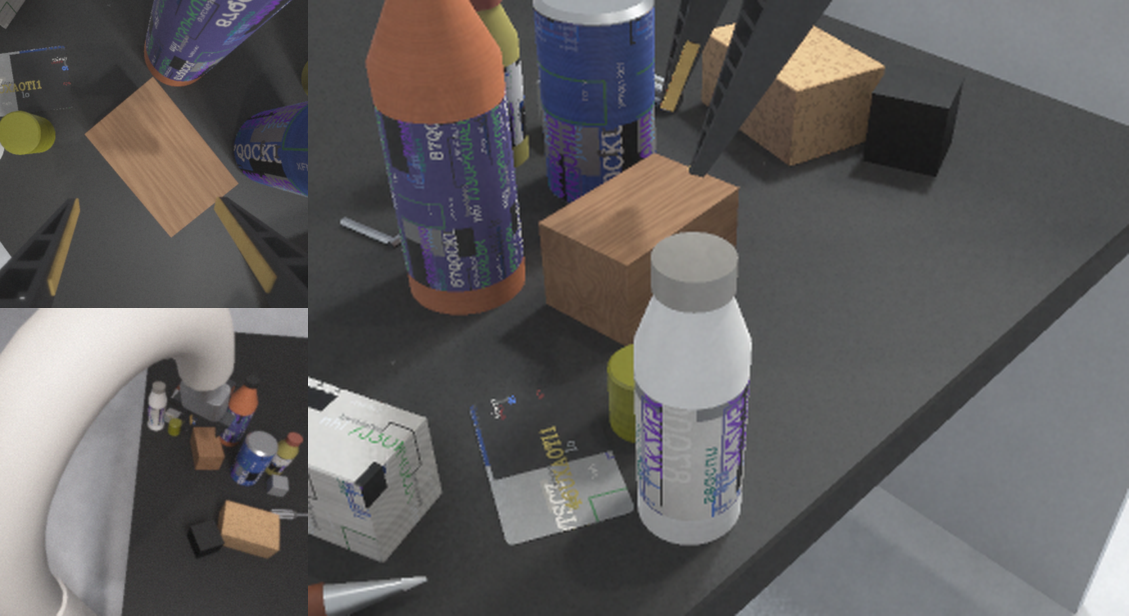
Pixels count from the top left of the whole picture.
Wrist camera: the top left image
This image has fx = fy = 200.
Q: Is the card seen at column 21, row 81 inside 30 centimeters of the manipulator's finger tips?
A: yes
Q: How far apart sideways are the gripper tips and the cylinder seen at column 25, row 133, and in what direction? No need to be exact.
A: 8 centimeters to the left, roughly.
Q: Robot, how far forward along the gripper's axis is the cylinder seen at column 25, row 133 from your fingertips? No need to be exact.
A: Something like 7 centimeters.
